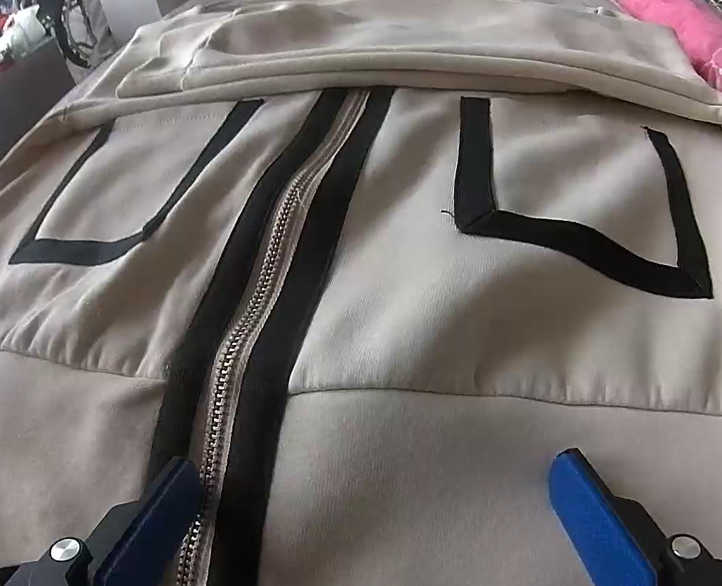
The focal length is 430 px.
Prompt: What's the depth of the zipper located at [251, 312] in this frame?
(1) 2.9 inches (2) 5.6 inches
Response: (2) 5.6 inches

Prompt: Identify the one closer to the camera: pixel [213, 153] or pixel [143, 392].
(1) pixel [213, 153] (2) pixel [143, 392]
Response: (2) pixel [143, 392]

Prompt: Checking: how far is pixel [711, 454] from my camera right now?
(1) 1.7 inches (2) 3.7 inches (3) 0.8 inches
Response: (2) 3.7 inches

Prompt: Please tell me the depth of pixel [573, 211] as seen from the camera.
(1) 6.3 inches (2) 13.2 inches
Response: (1) 6.3 inches

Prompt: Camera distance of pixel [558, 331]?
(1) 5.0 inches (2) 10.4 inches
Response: (1) 5.0 inches

